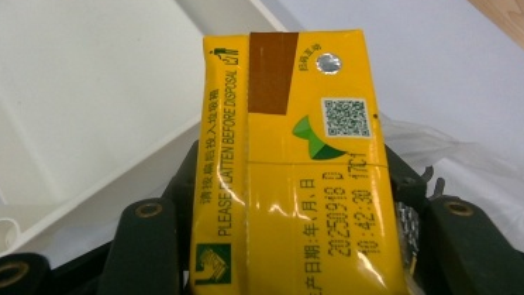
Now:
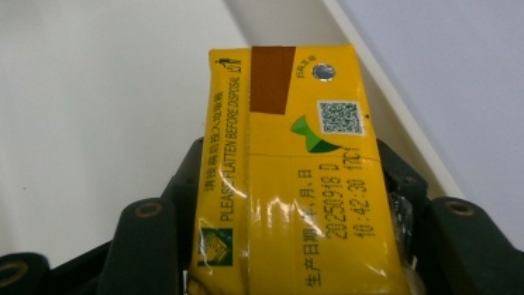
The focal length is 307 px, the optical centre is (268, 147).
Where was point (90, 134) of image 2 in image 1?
[60, 61]
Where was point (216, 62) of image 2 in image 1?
moved
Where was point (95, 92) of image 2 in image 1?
[57, 34]
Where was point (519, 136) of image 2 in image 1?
[351, 10]
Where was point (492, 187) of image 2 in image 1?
hidden
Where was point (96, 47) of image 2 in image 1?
[51, 4]
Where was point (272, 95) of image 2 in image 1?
moved
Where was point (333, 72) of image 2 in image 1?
moved
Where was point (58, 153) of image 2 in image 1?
[38, 77]
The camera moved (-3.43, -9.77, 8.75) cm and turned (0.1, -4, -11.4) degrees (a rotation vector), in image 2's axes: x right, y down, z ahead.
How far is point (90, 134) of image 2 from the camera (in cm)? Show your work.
Match in image 1: (60, 61)
Lens distortion: small
Without the rotation = (60, 61) rotated by (-0.1, 4, 11.4) degrees = (110, 29)
Disparity in y = 29 − 134 = -105 px
Pixels from centre = 29 − 147 = -118 px
Depth = (focal length × move down − pixels from centre × move ahead) ÷ disparity = (307 × (-9.77) − (-118) × 8.75) ÷ (-105) = (-2999.39 − (-1032.5)) ÷ (-105) = -1966.89 ÷ (-105) = 18.7 cm
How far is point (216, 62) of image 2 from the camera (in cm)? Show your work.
Match in image 1: it moved, so can't triangulate
Depth ≈ 9.1 cm
